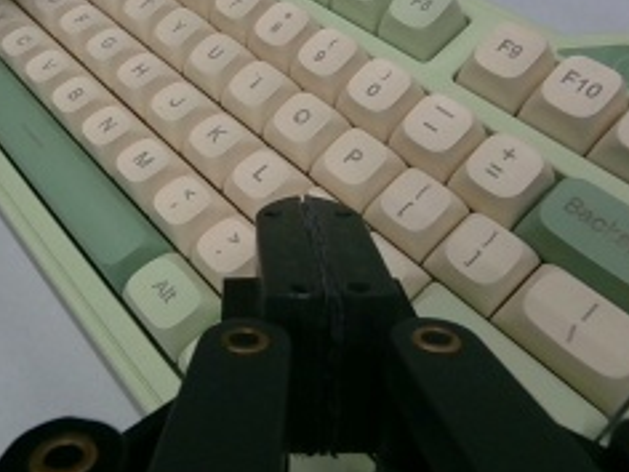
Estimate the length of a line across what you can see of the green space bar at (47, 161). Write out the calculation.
Real size: about 1.8 cm
Opposite edges: (28, 179), (74, 139)
Apparent size = sqrt((74 - 28)^2 + (179 - 139)^2) = 61 px
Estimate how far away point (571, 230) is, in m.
0.120
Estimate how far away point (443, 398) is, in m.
0.058
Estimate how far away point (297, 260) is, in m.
0.085
